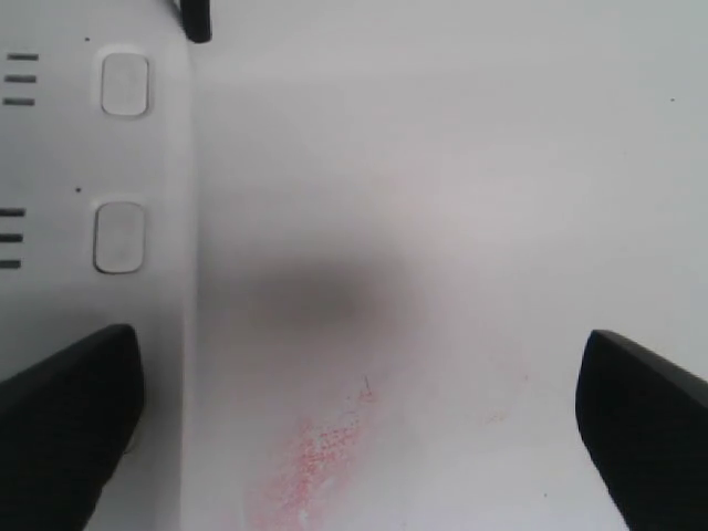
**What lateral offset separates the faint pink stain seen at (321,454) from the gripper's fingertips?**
Left 1.1 centimetres.

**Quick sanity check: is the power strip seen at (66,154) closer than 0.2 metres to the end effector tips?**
Yes.

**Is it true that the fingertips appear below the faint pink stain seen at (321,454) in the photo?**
No.

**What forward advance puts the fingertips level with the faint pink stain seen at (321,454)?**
2.9 centimetres.

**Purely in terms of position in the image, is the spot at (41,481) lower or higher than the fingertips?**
Lower.

